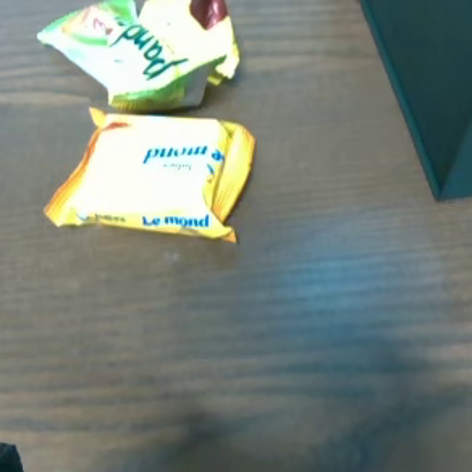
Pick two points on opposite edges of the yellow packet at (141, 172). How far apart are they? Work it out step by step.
Real size ~ 7.1 cm
Opposite edges: (79, 167), (244, 182)
Apparent size = sqrt((244 - 79)**2 + (182 - 167)**2) = 166 px
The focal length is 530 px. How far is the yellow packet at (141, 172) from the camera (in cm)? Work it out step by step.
Distance from the camera = focal length * real size / apparent size = 530 * 7.1 / 166 = 22.7 cm
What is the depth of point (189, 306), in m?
0.213
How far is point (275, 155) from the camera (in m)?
0.254
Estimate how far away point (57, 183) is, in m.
0.249
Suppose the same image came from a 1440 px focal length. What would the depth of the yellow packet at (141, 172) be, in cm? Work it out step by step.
Distance from the camera = focal length * real size / apparent size = 1440 * 7.1 / 166 = 61.6 cm
